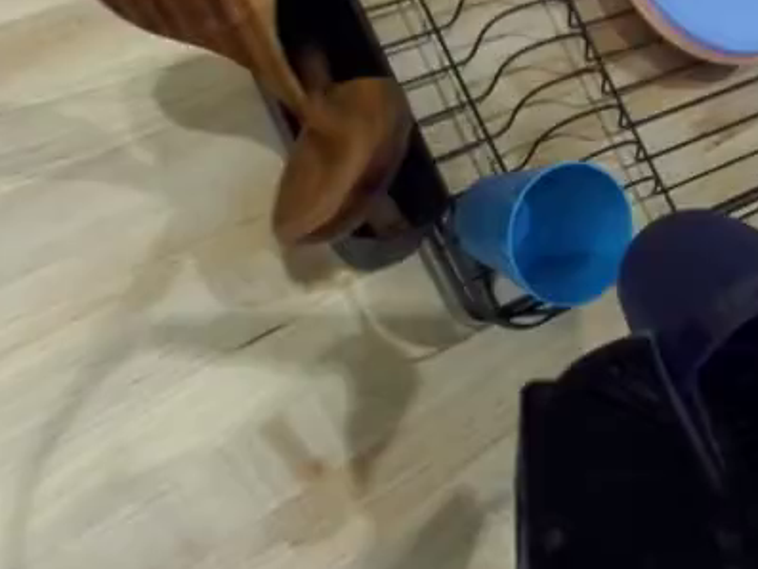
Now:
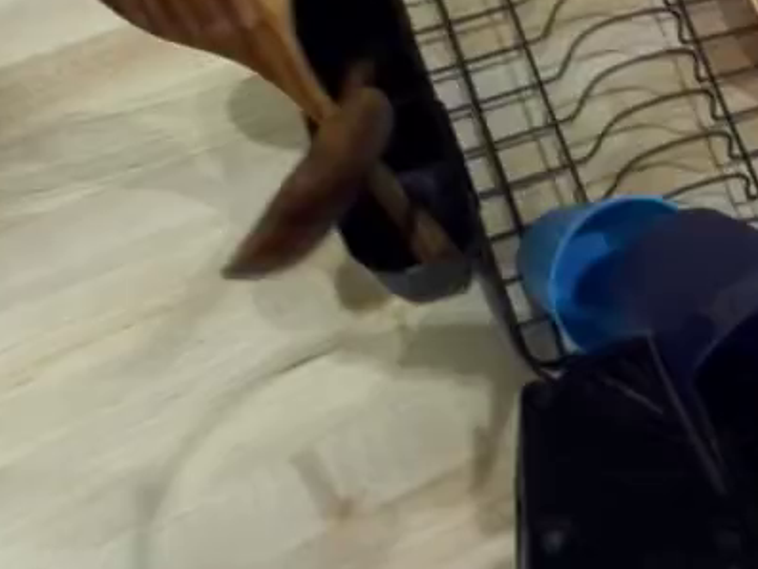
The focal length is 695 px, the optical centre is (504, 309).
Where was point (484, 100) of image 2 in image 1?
[403, 82]
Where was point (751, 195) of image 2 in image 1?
[639, 158]
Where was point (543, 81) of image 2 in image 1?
[455, 63]
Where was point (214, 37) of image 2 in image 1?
[205, 33]
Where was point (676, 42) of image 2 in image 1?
[565, 27]
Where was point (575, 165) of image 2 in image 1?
[492, 138]
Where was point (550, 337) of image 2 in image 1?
[486, 293]
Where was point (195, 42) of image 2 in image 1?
[186, 38]
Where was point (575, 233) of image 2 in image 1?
[522, 199]
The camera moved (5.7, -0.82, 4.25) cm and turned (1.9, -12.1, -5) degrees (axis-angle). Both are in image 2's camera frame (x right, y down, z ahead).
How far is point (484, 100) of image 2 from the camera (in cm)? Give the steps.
Same point in image 1: (403, 82)
Lens distortion: small
Corrected for the turn = (403, 82) rotated by (-1.9, 12.1, 5) degrees = (569, 107)
Shift in x = 569 − 484 = 85 px
Pixels from centre = 569 − 504 = 65 px
Depth = (focal length × move right − pixels from centre × move ahead) ÷ shift = (695 × 5.7 − 65 × 4.25) ÷ 85 = (3961.5 − 276.25) ÷ 85 = 3685.25 ÷ 85 = 43.4 cm
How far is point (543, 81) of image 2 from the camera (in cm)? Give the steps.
Same point in image 1: (455, 63)
Lens distortion: small
Corrected for the turn = (455, 63) rotated by (-1.9, 12.1, 5) degrees = (623, 89)
Shift in x = 623 − 543 = 80 px
Pixels from centre = 623 − 504 = 119 px
Depth = (focal length × move right − pixels from centre × move ahead) ÷ shift = (695 × 5.7 − 119 × 4.25) ÷ 80 = (3961.5 − 505.75) ÷ 80 = 3455.75 ÷ 80 = 43.2 cm
